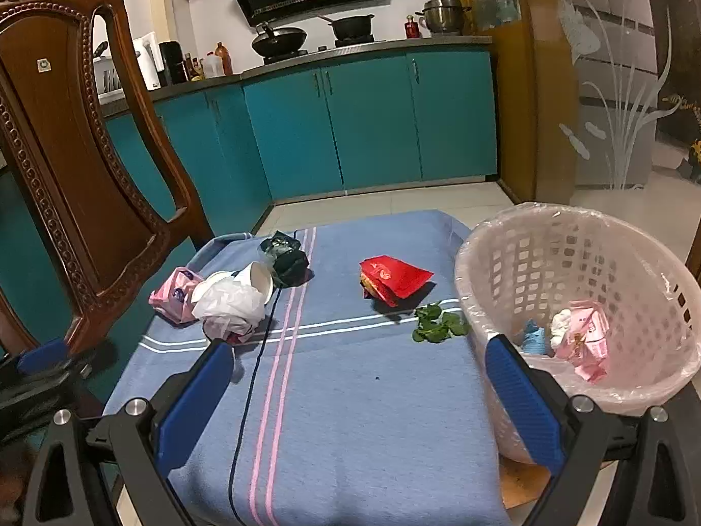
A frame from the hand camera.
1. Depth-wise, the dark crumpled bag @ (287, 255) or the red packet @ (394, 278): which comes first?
the red packet
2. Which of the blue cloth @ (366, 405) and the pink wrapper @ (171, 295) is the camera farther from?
the pink wrapper
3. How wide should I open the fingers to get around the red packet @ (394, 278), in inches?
2.4 inches
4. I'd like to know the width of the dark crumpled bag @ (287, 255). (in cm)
4.3 centimeters
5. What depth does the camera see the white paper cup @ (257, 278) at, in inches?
13.7 inches
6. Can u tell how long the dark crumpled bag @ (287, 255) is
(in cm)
7.7 centimeters
